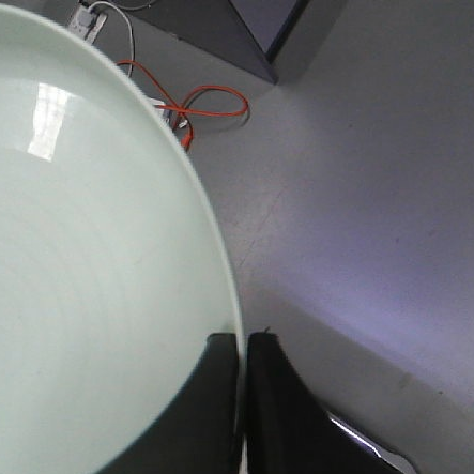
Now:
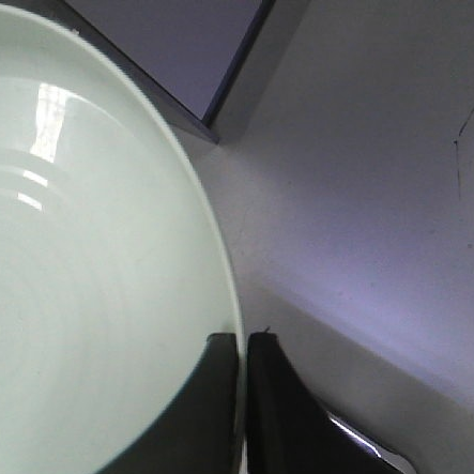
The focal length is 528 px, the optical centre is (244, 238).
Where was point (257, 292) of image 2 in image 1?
[311, 234]
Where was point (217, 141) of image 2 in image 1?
[276, 81]
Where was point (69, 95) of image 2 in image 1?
moved
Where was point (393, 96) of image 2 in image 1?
[468, 40]
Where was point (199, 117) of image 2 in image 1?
[264, 49]
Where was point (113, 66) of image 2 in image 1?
moved
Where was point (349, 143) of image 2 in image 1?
[418, 87]
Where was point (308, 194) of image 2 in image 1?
[372, 136]
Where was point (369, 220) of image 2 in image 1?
[434, 166]
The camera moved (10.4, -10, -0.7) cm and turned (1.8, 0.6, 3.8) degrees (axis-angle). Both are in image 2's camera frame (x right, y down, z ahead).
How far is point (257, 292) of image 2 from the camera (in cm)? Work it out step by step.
Match in image 1: (311, 234)
Lens distortion: small
Without the rotation = (311, 234) rotated by (-1.8, -0.6, -3.8) degrees = (306, 246)
Parallax in x = 306 - 257 = 49 px
Pixels from centre = 306 - 244 = 62 px
Depth = (focal length · move right - pixels from centre · move ahead) / parallax = (528 · 10.4 - 62 · (-0.7)) / 49 = (5491.2 - (-43.4)) / 49 = 5534.6 / 49 = 113.0 cm
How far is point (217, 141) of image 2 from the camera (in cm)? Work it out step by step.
Match in image 1: (276, 81)
Lens distortion: small
Without the rotation = (276, 81) rotated by (-1.8, -0.6, -3.8) degrees = (260, 97)
Parallax in y = 97 - 141 = -44 px
Pixels from centre = 97 - 238 = -141 px
Depth = (focal length · move down - pixels from centre · move ahead) / parallax = (528 · (-10) - (-141) · (-0.7)) / (-44) = (-5280 - 98.7) / (-44) = -5378.7 / (-44) = 122.2 cm
